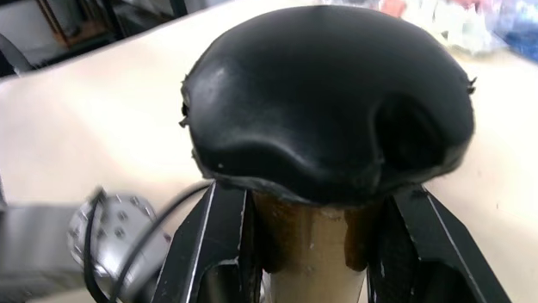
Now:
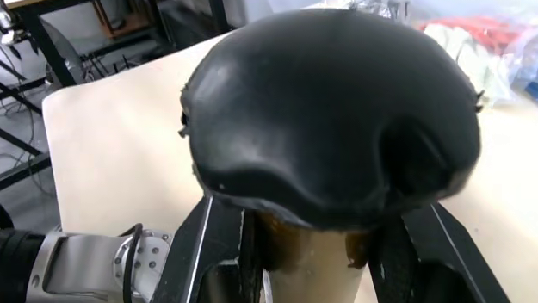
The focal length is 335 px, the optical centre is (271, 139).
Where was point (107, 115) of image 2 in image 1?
[59, 104]
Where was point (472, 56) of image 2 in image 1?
[447, 14]
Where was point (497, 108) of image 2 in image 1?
[478, 61]
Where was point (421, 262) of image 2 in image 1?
on the gripper
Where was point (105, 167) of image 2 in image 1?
[59, 156]
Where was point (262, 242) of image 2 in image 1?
on the gripper
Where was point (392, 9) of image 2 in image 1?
out of view
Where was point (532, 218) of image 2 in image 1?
[533, 158]
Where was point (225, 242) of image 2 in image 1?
on the gripper
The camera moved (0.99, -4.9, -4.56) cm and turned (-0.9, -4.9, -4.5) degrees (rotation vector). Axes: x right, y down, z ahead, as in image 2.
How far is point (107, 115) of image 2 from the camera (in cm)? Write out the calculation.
In image 1: (59, 104)
Lens distortion: small
With the camera's turn undone = (59, 104) rotated by (0.9, 4.9, 4.5) degrees = (100, 86)
Disparity in y = 86 − 115 = -29 px
Pixels from centre = 86 − 139 = -53 px
Depth = (focal length × move down − pixels from centre × move ahead) / disparity = (335 × (-4.9) − (-53) × (-4.56)) / (-29) = (-1641.5 − 241.68) / (-29) = -1883.18 / (-29) = 64.9 cm
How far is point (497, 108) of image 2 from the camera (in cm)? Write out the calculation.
In image 1: (478, 61)
Lens distortion: too large to triangulate
Depth by eye ≈ 49.7 cm
